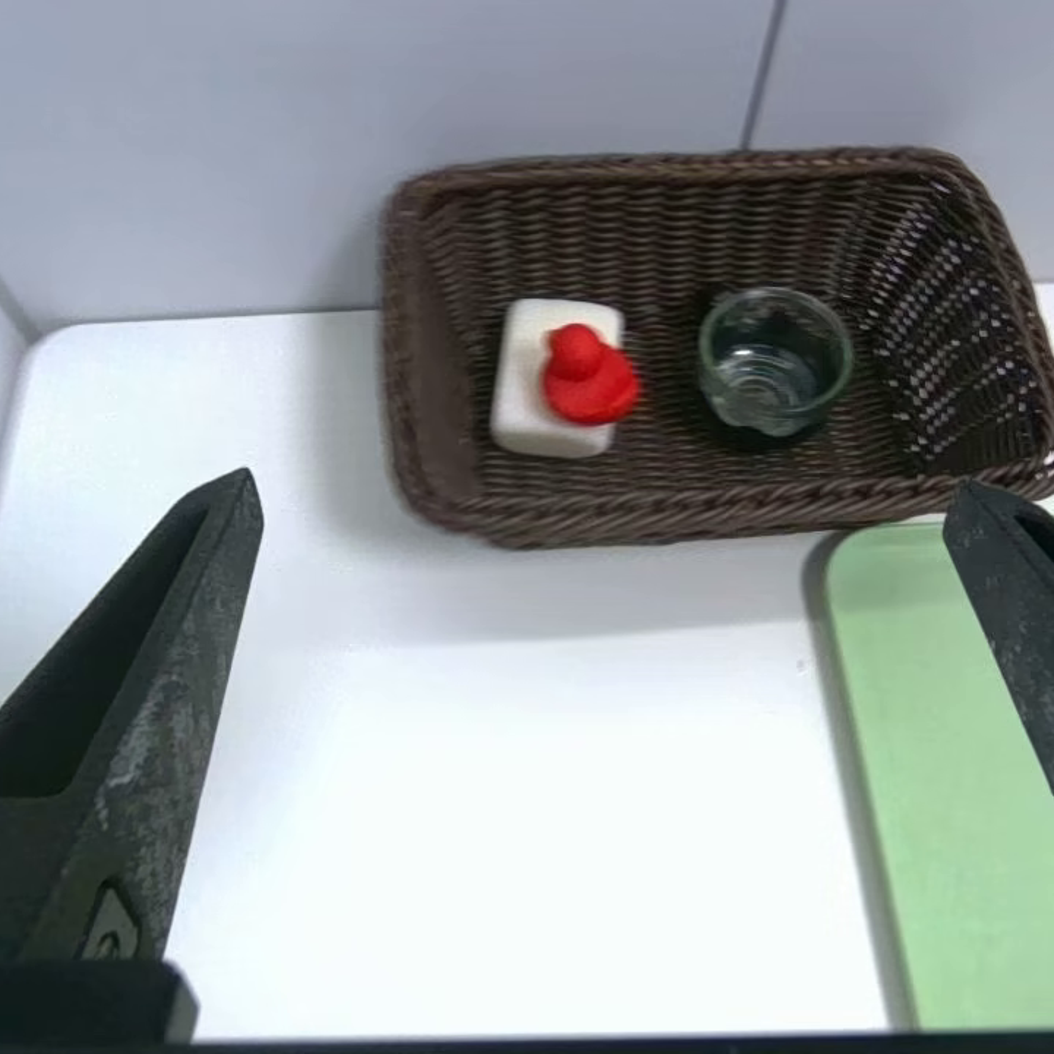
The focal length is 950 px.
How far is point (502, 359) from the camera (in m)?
0.528
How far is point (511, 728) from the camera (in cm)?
44.6
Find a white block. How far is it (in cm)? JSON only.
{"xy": [535, 434], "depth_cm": 47.2}
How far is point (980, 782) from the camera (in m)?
0.432
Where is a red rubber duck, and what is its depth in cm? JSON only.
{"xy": [593, 390], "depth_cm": 45.3}
